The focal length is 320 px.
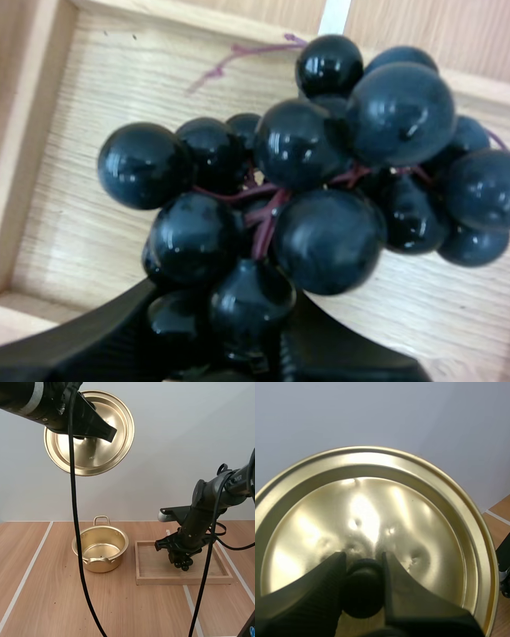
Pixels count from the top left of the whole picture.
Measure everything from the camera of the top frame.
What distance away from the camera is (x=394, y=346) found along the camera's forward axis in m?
0.151

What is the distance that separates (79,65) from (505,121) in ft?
0.673

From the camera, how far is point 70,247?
163mm

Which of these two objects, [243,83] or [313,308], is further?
[243,83]

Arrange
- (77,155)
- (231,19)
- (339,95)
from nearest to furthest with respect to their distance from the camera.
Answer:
1. (339,95)
2. (231,19)
3. (77,155)

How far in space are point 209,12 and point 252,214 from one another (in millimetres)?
100

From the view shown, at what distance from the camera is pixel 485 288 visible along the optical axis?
0.484 feet

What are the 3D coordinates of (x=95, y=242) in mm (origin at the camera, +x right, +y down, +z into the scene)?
(-80, 25, 162)

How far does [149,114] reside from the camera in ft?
0.521

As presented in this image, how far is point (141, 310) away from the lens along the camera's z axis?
0.084 meters

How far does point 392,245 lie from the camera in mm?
91

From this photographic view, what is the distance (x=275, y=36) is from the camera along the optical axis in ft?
0.454

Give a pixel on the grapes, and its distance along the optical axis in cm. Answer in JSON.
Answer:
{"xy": [299, 172], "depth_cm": 8.0}

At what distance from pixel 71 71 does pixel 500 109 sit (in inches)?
7.95

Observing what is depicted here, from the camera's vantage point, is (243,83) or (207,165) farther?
(243,83)

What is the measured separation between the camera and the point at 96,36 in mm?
160

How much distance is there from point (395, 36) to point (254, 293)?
0.147 meters

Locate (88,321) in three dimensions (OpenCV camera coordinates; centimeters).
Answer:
(-3.8, 3.0, 7.4)
